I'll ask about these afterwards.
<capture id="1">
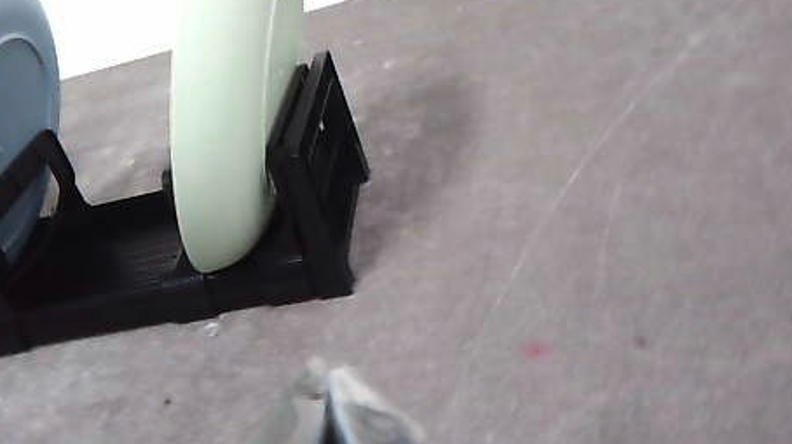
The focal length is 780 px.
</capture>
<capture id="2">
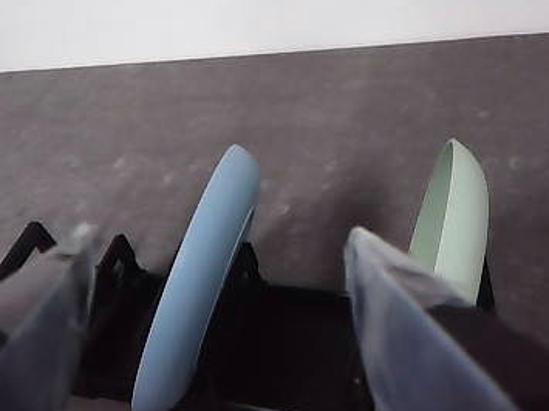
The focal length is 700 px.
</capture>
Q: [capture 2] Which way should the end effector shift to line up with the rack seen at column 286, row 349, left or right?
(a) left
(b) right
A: b
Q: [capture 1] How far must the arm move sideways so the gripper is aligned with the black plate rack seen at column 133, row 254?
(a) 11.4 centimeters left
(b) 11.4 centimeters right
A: a
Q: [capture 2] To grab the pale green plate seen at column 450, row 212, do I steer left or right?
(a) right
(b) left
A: a
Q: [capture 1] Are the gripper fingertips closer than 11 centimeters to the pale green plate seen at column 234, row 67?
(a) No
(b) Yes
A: a
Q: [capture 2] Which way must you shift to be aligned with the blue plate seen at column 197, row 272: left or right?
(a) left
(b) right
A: a
